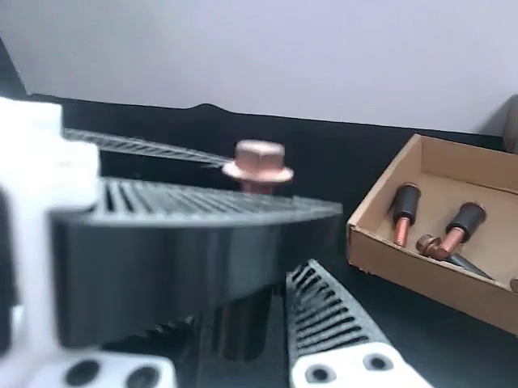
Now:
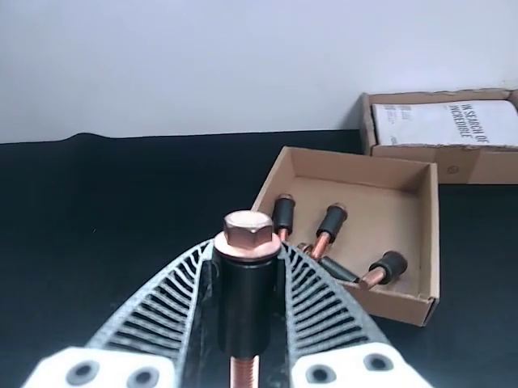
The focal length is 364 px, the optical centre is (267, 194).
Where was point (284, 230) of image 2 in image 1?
[405, 220]
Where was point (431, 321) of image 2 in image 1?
out of view
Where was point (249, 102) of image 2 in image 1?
[379, 90]
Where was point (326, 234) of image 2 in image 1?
[460, 230]
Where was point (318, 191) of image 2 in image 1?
[448, 189]
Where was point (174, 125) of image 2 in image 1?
[294, 107]
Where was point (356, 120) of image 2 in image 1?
[500, 126]
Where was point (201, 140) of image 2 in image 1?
[318, 125]
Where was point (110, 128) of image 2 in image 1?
[232, 102]
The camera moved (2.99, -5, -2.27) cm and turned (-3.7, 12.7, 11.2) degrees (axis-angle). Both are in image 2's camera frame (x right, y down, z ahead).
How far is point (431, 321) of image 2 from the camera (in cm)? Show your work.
Same point in image 1: out of view, so can't triangulate
Estimated depth: about 28.1 cm
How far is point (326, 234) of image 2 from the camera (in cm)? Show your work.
Same point in image 1: (460, 230)
Lens distortion: small
With the camera's turn undone = (460, 230) rotated by (3.7, -12.7, -11.2) degrees = (367, 177)
Disparity in y = 177 - 234 = -57 px
Pixels from centre = 177 - 194 = -17 px
Depth = (focal length * move down - pixels from centre * move ahead) / disparity = (364 * (-5) - (-17) * (-2.27)) / (-57) = (-1820 - 38.59) / (-57) = -1858.59 / (-57) = 32.6 cm
